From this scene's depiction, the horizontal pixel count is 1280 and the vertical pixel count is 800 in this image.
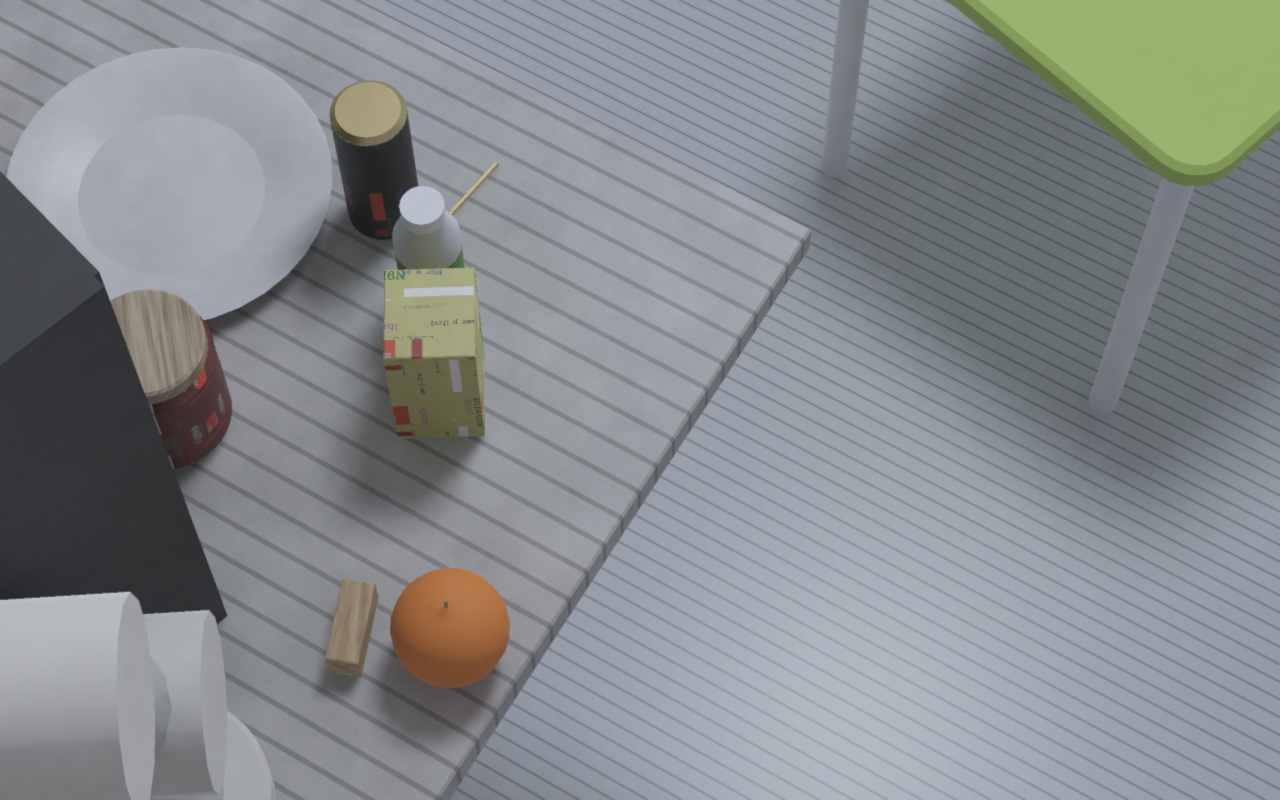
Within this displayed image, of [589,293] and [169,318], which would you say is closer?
[169,318]

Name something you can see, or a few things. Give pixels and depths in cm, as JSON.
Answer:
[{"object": "block", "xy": [351, 628], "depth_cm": 171.8}]

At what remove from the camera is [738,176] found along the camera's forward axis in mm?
2733

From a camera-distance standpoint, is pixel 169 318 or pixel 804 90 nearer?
pixel 169 318

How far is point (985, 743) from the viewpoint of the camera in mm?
2448

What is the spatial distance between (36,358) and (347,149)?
46.7 cm

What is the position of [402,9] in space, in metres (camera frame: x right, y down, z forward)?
(-0.258, -0.425, 2.831)

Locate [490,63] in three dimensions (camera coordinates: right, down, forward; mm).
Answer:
(-161, -362, 2799)

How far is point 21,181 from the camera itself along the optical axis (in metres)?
1.886

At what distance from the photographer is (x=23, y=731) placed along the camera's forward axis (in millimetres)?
1196

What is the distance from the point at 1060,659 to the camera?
97.88 inches

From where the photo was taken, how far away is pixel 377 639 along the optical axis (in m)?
1.741

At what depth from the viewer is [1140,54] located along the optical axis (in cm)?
224.9

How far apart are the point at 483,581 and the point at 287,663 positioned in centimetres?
14.8

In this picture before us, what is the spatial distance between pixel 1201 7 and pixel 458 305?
868 mm

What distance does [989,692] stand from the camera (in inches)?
97.29

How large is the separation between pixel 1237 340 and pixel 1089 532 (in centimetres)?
27.1

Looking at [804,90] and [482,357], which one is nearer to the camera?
[482,357]
